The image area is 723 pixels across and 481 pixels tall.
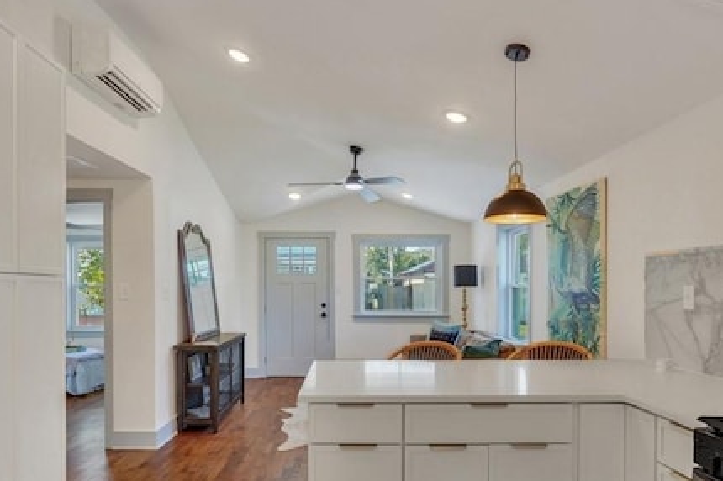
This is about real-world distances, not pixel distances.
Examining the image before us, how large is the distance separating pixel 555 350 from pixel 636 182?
122 cm

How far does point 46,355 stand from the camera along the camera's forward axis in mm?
1888

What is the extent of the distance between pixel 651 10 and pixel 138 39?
2.91 metres

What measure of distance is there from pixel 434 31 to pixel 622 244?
5.79 ft

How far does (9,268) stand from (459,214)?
18.3 feet

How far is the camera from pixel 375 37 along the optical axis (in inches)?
104

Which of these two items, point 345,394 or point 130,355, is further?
point 130,355

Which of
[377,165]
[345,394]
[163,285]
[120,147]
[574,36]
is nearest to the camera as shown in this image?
[345,394]

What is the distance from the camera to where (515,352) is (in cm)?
377

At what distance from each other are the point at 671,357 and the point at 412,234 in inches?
190

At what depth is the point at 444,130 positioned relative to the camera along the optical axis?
12.2ft

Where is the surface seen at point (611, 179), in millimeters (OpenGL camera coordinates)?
(1612, 384, -3318)

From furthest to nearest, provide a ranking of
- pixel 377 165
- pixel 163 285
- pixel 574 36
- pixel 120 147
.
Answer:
pixel 377 165 → pixel 163 285 → pixel 120 147 → pixel 574 36

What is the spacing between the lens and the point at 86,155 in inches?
123

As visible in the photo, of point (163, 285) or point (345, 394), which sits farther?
point (163, 285)

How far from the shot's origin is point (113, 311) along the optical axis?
3.83m

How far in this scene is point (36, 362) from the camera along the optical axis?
5.99ft

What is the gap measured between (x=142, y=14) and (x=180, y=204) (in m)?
1.88

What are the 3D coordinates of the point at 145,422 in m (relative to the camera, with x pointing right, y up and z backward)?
(-1.67, -1.41, -3.76)

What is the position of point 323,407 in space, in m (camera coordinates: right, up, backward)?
(-0.14, -0.64, -1.87)

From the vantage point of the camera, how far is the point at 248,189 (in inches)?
237

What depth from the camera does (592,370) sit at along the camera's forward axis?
2.45m
